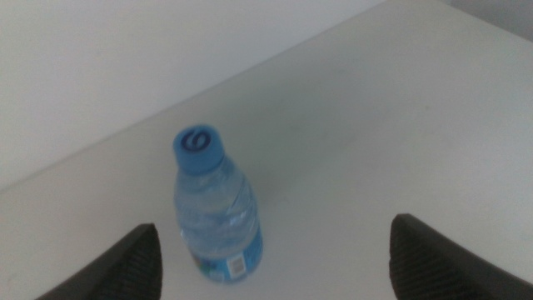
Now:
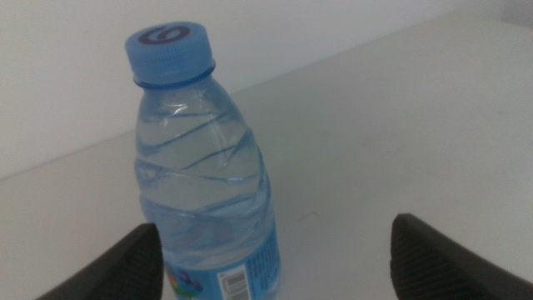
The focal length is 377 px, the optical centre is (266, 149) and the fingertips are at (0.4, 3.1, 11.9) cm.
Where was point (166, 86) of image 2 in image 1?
[200, 172]
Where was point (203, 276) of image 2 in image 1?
[217, 261]
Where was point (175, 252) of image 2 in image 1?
[202, 251]
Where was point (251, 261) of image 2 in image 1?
[245, 250]
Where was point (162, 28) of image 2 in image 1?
[193, 132]
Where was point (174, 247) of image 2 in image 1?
[200, 248]
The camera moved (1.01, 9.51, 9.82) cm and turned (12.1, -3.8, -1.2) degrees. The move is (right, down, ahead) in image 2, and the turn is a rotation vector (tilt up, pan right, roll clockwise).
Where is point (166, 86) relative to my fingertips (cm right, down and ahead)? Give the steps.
In image 1: (200, 172)
Lens distortion: small
With the camera's turn undone = (200, 172) rotated by (-12.1, 3.8, 1.2) degrees = (222, 252)
Shift in y = 252 − 86 = 166 px
Pixels from centre = 252 − 149 = 103 px
Depth = (focal length × move down − pixels from centre × move ahead) ÷ shift = (377 × 9.51 − 103 × 9.82) ÷ 166 = (3585.27 − 1011.46) ÷ 166 = 2573.81 ÷ 166 = 15.5 cm
Right of the camera = (x − centre x) × depth ÷ focal length = (166 − 266) × 15.5 ÷ 377 = -4.1 cm
Down from the camera = (y − centre y) × depth ÷ focal length = (86 − 149) × 15.5 ÷ 377 = -2.6 cm
Offset = (right, down, depth) − fingertips = (-4.1, -2.6, 15.5) − (0.4, 3.1, 11.9) = (-4.5, -5.7, 3.6) cm
Is that point where the fingertips would close? no
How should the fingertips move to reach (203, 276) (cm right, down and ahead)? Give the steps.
In image 1: (217, 261)
Lens distortion: small
With the camera's turn undone = (217, 261) rotated by (-12.1, 3.8, 1.2) degrees = (236, 353)
Shift in y = 353 − 276 = 77 px
Pixels from centre = 353 − 149 = 204 px
Depth = (focal length × move down − pixels from centre × move ahead) ÷ shift = (377 × 9.51 − 204 × 9.82) ÷ 77 = (3585.27 − 2003.28) ÷ 77 = 1581.99 ÷ 77 = 20.5 cm
Right of the camera = (x − centre x) × depth ÷ focal length = (203 − 266) × 20.5 ÷ 377 = -3.4 cm
Down from the camera = (y − centre y) × depth ÷ focal length = (276 − 149) × 20.5 ÷ 377 = 6.9 cm
Offset = (right, down, depth) − fingertips = (-3.4, 6.9, 20.5) − (0.4, 3.1, 11.9) = (-3.8, 3.8, 8.6) cm
Is that point where the fingertips would close? no
